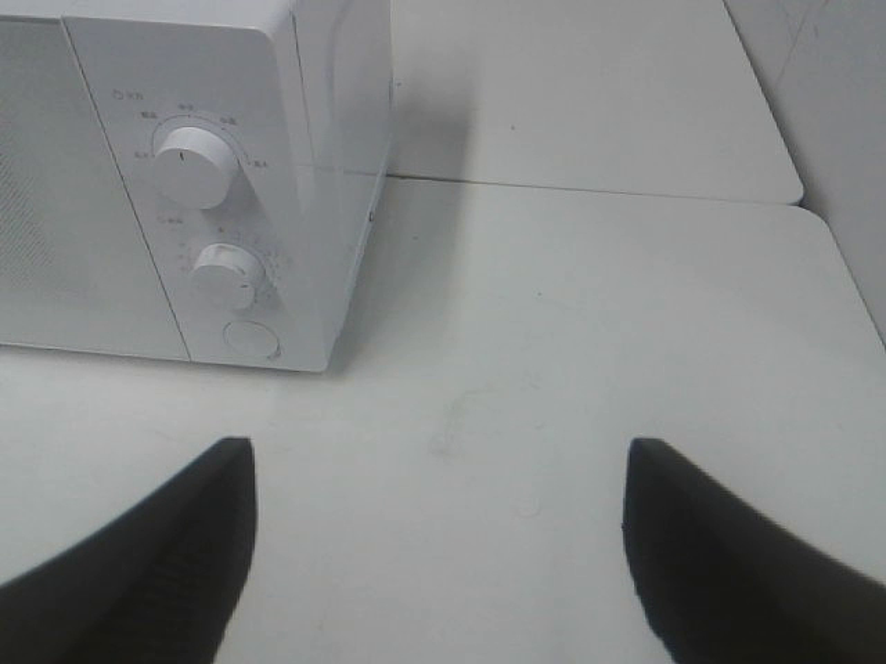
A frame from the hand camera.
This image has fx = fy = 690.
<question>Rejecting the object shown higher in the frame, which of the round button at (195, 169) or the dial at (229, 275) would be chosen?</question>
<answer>The dial</answer>
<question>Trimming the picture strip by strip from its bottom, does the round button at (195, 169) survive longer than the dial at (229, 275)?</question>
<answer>Yes</answer>
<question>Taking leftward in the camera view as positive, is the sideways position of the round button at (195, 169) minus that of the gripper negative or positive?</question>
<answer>Positive</answer>
